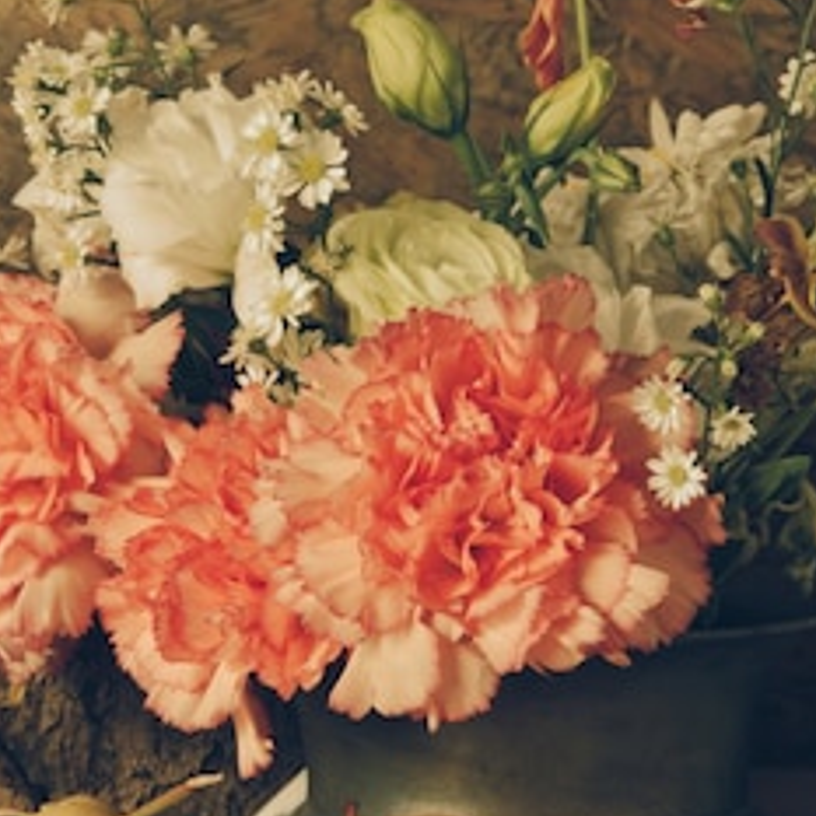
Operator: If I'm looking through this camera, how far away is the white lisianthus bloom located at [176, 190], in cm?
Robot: 84.6 cm
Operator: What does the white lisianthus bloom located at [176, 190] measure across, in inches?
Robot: 1.8 in
